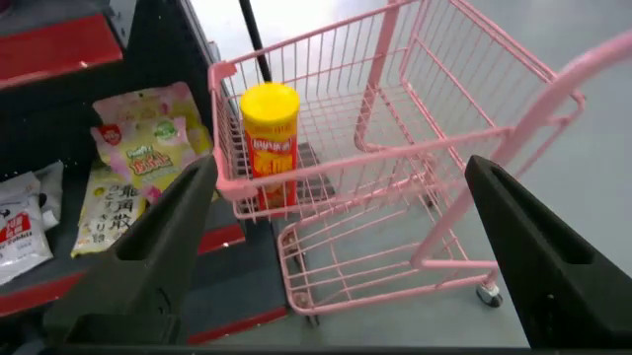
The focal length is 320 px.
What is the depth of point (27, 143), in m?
0.69
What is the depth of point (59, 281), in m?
0.61
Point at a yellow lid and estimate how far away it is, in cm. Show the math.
Location: (271, 100)
Opposite edges: (241, 104), (299, 104)
Span in the image = 299 - 241 = 58 px
True span ~ 6.6 cm
Distance from the camera = focal length * true span / span in the image = 320 * 6.6 / 58 = 36.4 cm
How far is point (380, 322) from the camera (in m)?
0.99
